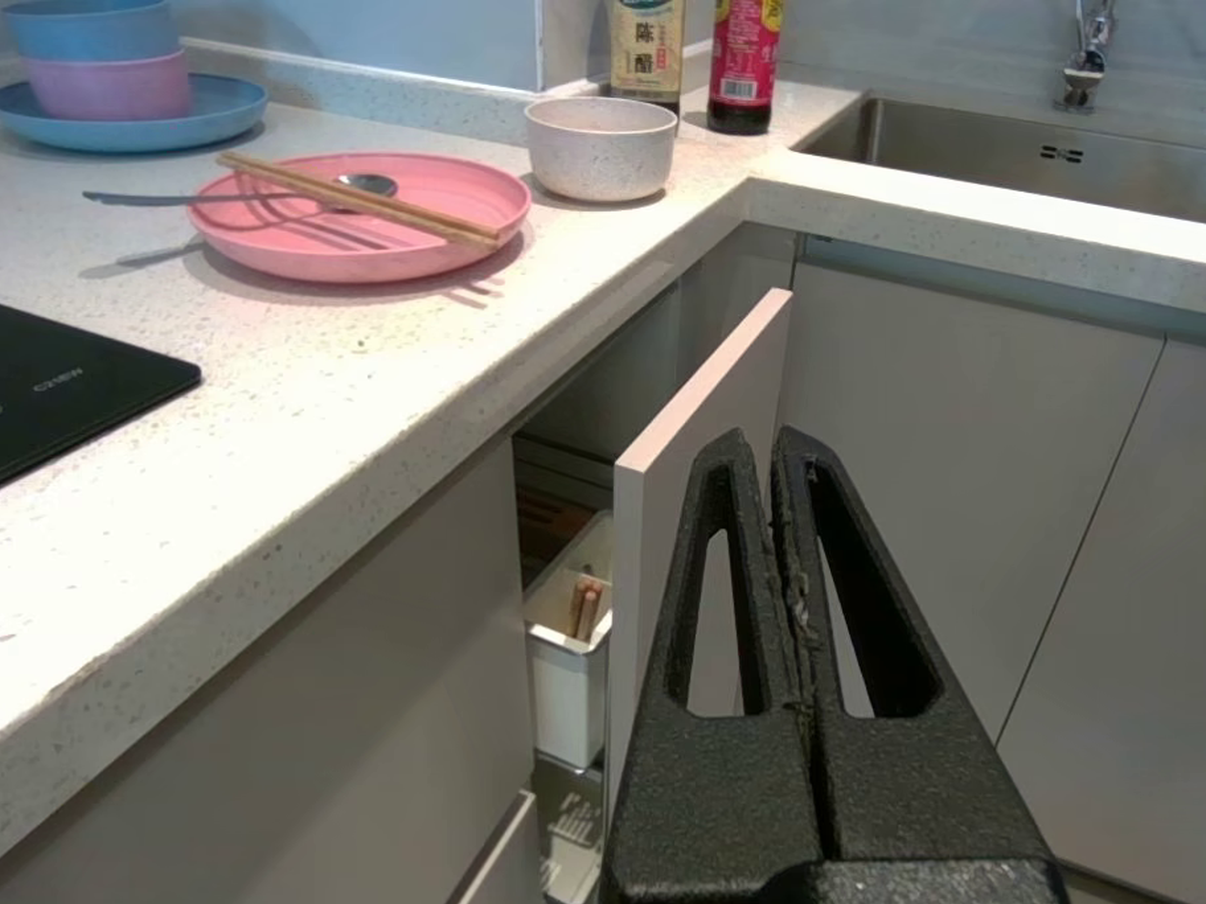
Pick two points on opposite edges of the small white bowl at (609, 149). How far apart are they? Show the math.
Physical span ≈ 10.4 cm
Edge pixels: (529, 149), (673, 149)
Span in the image = 673 - 529 = 144 px
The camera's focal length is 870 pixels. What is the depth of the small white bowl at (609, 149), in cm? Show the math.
Distance = focal length * physical span / span in the image = 870 * 10.4 / 144 = 62.8 cm
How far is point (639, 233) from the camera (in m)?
0.598
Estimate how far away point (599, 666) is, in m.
0.670
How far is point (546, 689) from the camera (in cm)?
68.5
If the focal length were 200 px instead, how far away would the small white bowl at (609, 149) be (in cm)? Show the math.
Distance = focal length * physical span / span in the image = 200 * 10.4 / 144 = 14.4 cm
